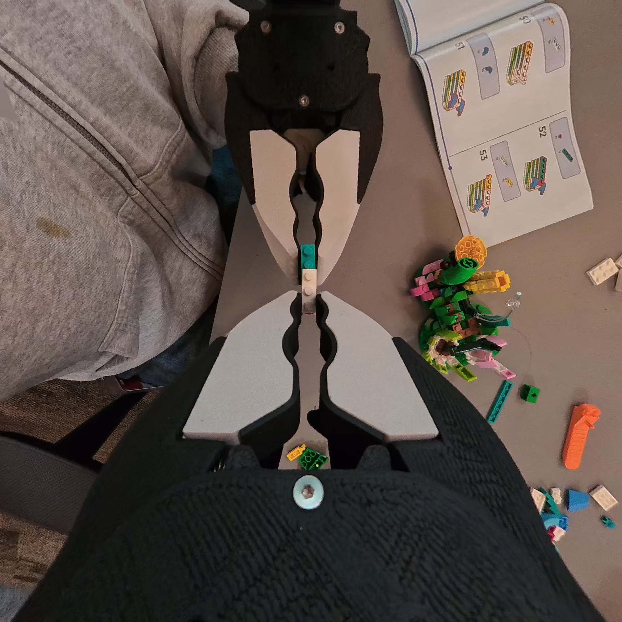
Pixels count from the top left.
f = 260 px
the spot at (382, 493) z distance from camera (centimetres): 4.9
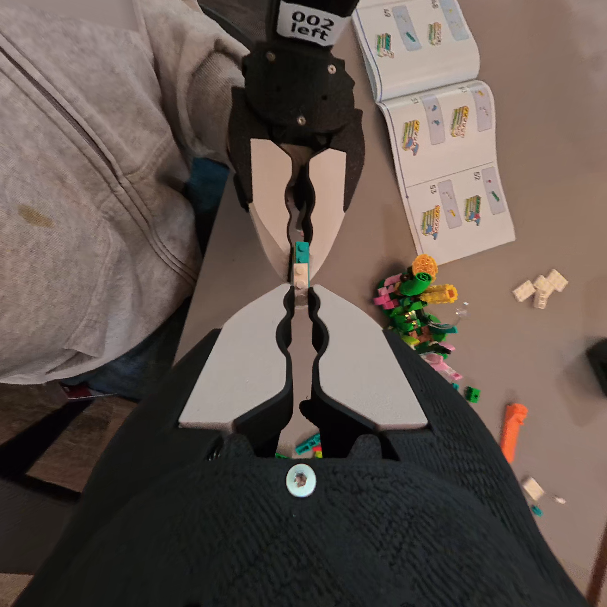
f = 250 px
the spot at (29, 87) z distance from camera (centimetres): 13.1
